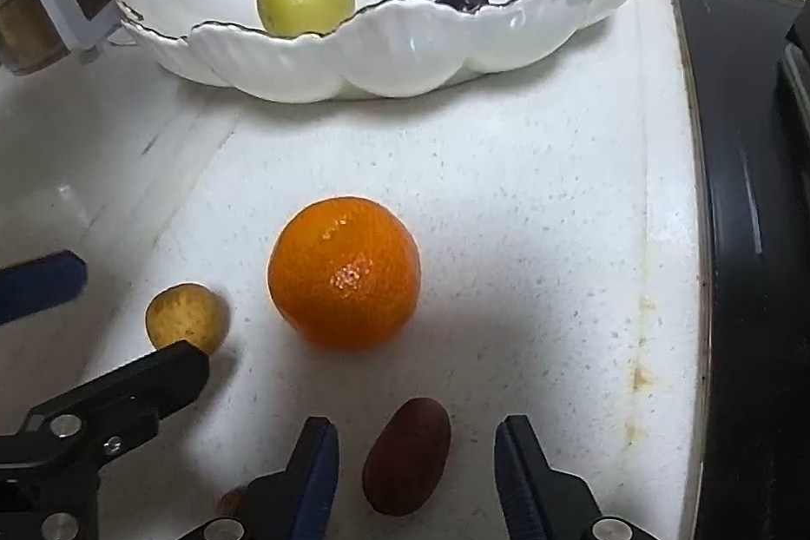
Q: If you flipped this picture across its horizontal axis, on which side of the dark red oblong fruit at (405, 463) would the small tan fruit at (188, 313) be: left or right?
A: left
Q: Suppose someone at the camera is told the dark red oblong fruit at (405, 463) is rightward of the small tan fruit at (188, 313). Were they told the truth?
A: yes
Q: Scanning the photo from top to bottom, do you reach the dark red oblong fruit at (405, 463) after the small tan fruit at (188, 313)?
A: yes
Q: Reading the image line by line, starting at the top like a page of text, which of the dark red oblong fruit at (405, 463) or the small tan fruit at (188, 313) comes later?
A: the dark red oblong fruit
